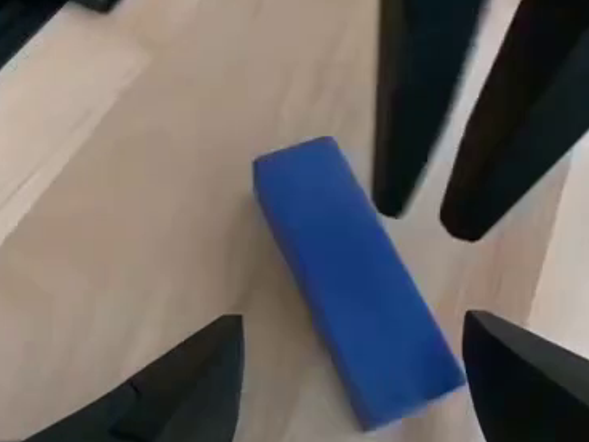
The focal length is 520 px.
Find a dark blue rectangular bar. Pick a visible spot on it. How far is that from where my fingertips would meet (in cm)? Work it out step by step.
Where the fingertips would meet: pixel (353, 337), depth: about 10.9 cm
Dark blue rectangular bar: pixel (375, 324), depth: about 11.5 cm
Ahead = object depth - fingertip depth = 11.5 - 10.9 = 0.6 cm
Right of the fingertips: about 0.5 cm
Down from the fingertips: about -0.2 cm
Straight-line distance = sqrt(ahead^2 + right^2 + down^2) = sqrt(0.6^2 + 0.5^2 + (-0.2)^2) = 0.8 cm
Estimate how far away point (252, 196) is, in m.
0.15
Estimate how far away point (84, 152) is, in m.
0.16
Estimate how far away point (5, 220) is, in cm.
14.8
